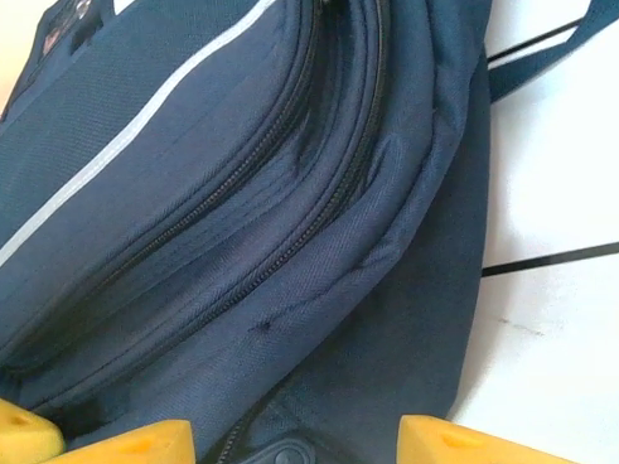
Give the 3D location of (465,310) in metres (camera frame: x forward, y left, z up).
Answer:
(0.168, -0.052, -0.026)

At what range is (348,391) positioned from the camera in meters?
0.151

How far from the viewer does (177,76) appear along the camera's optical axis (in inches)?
7.44

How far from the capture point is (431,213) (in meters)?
0.169

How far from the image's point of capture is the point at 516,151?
20.1 cm

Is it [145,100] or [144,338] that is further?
[145,100]

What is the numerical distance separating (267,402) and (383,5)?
129 mm

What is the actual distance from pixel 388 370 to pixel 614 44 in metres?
0.150

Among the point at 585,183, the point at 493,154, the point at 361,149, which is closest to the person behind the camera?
the point at 361,149

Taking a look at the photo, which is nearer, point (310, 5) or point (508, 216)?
point (310, 5)

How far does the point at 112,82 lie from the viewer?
8.99 inches

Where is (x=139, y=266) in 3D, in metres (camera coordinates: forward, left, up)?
(0.173, 0.060, -0.012)

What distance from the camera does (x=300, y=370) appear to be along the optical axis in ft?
0.485

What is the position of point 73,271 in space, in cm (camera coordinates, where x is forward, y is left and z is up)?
(18.3, 8.9, -1.5)

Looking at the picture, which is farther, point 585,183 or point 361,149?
point 585,183

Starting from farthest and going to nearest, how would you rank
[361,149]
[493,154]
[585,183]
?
[493,154], [585,183], [361,149]

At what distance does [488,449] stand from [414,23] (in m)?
0.136

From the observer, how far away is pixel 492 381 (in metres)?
0.168

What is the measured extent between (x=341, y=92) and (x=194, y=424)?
108 millimetres

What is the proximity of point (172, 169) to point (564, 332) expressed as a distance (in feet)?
0.455

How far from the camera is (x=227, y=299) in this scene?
147 mm

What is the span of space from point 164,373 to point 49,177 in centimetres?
12.9

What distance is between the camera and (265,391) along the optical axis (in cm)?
14.0
